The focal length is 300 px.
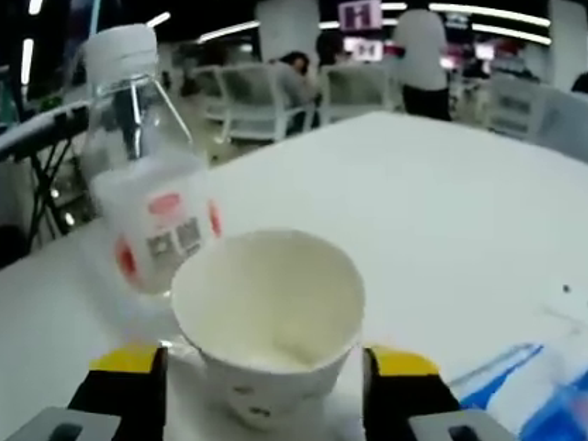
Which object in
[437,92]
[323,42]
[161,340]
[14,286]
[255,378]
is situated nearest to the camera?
[255,378]

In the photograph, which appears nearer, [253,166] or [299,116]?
[253,166]

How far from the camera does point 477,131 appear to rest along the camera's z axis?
0.619 meters

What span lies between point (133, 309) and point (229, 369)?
155 mm

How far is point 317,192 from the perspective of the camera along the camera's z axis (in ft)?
1.151

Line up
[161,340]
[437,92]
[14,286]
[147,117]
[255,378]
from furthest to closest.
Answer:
[437,92], [14,286], [161,340], [147,117], [255,378]

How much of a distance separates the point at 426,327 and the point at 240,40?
212.85 inches

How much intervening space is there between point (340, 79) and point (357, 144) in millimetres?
1414

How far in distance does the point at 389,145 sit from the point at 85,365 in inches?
20.86

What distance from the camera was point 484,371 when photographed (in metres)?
0.135

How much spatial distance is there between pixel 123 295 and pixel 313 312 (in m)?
0.165

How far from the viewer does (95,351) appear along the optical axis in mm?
155

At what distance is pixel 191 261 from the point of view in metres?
0.114

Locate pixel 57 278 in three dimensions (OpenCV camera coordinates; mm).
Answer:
(-229, 58, 220)

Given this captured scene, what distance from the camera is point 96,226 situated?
306 mm

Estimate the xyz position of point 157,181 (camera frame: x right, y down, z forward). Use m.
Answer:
(-0.052, -0.015, 0.104)

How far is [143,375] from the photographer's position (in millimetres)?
75

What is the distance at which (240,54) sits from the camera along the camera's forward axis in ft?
14.911

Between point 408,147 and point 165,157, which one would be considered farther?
point 408,147

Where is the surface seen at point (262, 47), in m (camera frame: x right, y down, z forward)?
(-0.469, -3.014, 4.547)

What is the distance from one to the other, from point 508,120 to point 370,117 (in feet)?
8.055

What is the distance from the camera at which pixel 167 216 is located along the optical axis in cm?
11.0

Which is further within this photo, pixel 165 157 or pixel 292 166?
pixel 292 166
